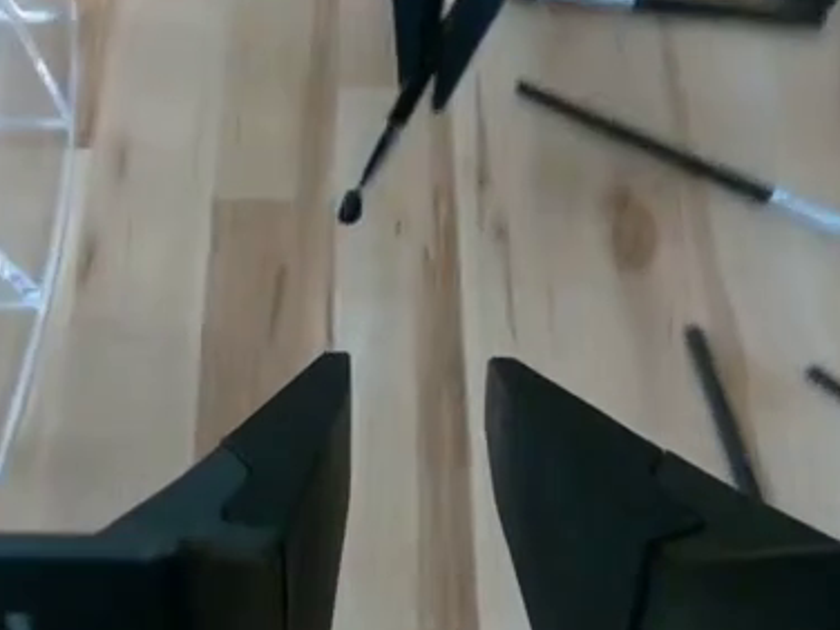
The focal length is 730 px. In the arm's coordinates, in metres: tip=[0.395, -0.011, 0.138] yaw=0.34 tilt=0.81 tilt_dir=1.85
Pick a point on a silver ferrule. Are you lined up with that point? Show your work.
Silver ferrule: pixel (836, 224)
Spot straight below the gripper: (374, 514)
Gap right in the picture ≈ 0.172 m
Gap up in the picture ≈ 0.102 m
Picture right, in the arm's axes = (cos(yaw), sin(yaw)) = (cos(0.34), sin(0.34)) = (0.943, 0.333)
Picture up, in the arm's axes = (-sin(yaw), cos(yaw)) = (-0.333, 0.943)
Move = gap right · picture right + gap up · picture up = 0.172 · (0.943, 0.333) + 0.102 · (-0.333, 0.943) = (0.128, 0.153) m
New position = tip + move = (0.395, -0.011) + (0.128, 0.153) = (0.523, 0.142) m
Length of the move = √(0.128² + 0.153²) = 0.199 m
Lined up (within 0.02 m)? 0.199 ≥ 0.02, so no
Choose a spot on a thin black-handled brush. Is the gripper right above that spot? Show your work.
Thin black-handled brush: pixel (760, 193)
Spot straight below the gripper: (374, 514)
Gap right in the picture ≈ 0.144 m
Gap up in the picture ≈ 0.114 m
Picture right, in the arm's axes = (cos(yaw), sin(yaw)) = (cos(0.34), sin(0.34)) = (0.943, 0.333)
Picture up, in the arm's axes = (-sin(yaw), cos(yaw)) = (-0.333, 0.943)
Move = gap right · picture right + gap up · picture up = 0.144 · (0.943, 0.333) + 0.114 · (-0.333, 0.943) = (0.098, 0.155) m
New position = tip + move = (0.395, -0.011) + (0.098, 0.155) = (0.493, 0.144) m
Length of the move = √(0.098² + 0.155²) = 0.183 m
Lined up (within 0.02 m)? 0.183 ≥ 0.02, so no
